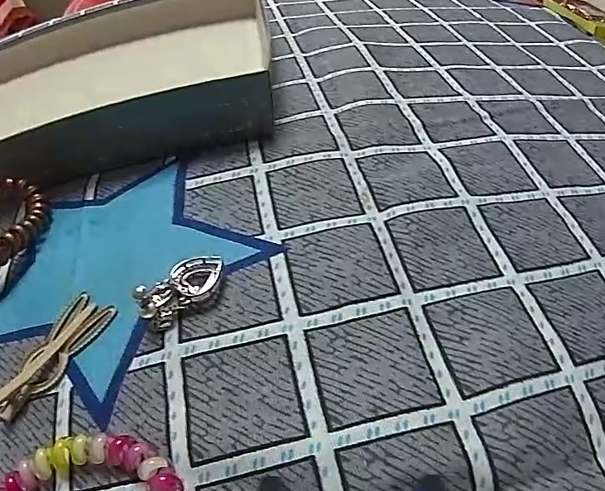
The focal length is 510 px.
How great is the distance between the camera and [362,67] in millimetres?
296

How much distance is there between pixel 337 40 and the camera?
0.334 meters

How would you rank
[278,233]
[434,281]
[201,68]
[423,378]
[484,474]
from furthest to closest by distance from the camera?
1. [201,68]
2. [278,233]
3. [434,281]
4. [423,378]
5. [484,474]

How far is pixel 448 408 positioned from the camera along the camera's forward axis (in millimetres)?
133

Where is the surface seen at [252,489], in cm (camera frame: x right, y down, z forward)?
(-1.4, 6.3, 12.1)

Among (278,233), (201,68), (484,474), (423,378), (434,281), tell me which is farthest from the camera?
(201,68)

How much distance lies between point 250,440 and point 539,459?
3.19 inches

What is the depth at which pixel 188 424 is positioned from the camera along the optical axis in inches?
5.44

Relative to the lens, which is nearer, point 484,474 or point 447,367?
point 484,474

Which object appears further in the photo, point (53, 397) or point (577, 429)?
point (53, 397)

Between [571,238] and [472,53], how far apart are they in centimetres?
18.6

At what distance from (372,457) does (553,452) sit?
0.169 ft

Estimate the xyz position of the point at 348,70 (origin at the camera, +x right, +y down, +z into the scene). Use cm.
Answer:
(2.5, -10.6, 29.4)

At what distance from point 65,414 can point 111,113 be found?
13.6 centimetres

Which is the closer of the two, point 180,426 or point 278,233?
point 180,426

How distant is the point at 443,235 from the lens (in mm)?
186

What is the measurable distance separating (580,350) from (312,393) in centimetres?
8.7

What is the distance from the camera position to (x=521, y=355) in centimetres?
14.4

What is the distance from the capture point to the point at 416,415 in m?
0.132

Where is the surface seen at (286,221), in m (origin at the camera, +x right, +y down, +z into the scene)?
(-0.006, -0.009, 0.197)

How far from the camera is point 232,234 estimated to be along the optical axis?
19.5 centimetres

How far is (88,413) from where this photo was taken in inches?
5.62

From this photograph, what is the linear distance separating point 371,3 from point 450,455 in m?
0.392
